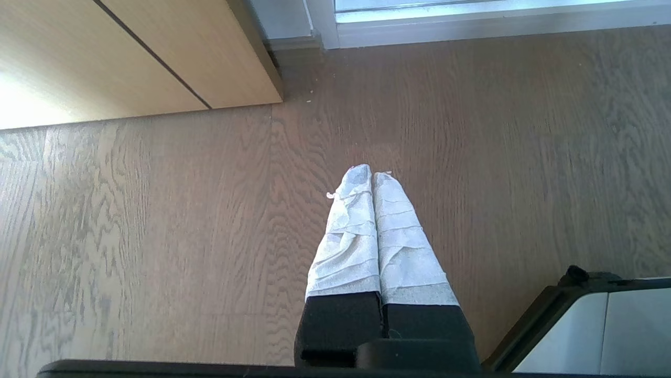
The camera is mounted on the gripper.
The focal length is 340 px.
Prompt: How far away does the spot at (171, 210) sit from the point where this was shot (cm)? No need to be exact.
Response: 69

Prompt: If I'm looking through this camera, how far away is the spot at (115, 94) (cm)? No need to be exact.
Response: 63

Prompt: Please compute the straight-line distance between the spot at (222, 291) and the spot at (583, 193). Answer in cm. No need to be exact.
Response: 70

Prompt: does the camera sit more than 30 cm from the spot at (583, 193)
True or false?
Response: true

